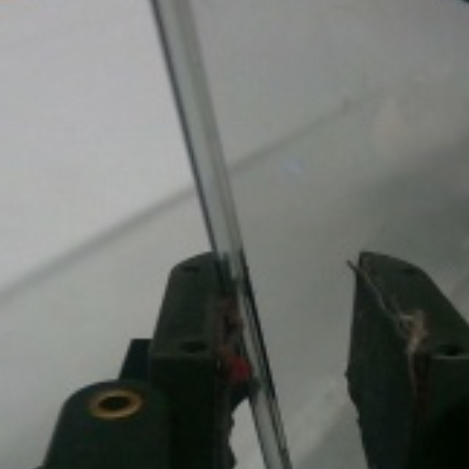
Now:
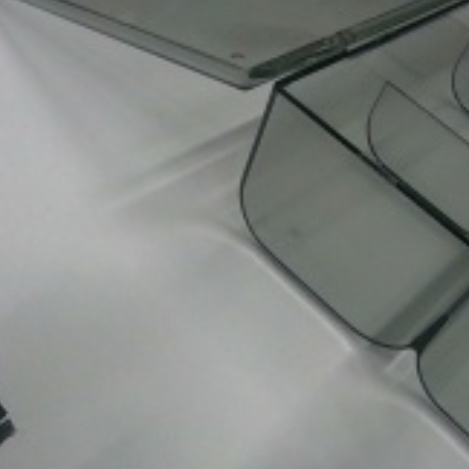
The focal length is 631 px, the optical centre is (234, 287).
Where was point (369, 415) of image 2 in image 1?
out of view
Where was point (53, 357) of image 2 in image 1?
out of view
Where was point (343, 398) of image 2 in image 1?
out of view
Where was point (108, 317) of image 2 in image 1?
out of view
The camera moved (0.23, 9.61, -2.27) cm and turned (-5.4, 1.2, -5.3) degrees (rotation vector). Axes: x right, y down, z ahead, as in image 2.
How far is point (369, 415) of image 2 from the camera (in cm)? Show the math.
Match in image 1: out of view, so can't triangulate
Estimated depth ≈ 14.8 cm
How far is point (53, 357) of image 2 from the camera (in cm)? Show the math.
Match in image 1: out of view, so can't triangulate
Estimated depth ≈ 13.6 cm
